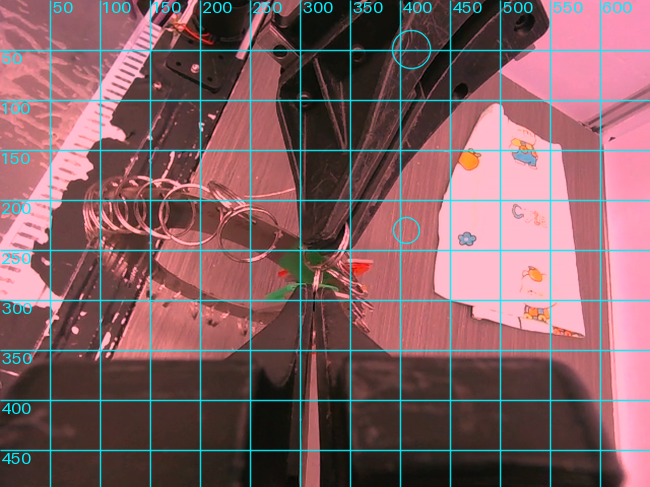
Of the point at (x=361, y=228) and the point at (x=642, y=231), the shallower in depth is the point at (x=361, y=228).
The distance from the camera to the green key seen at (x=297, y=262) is 6.1 inches.
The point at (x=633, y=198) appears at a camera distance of 29.1 inches.
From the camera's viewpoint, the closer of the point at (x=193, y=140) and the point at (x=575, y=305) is the point at (x=193, y=140).
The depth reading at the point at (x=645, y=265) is 26.6 inches.
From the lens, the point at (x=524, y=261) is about 24.4 inches away.
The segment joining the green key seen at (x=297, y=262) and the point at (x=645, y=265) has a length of 30.3 inches.
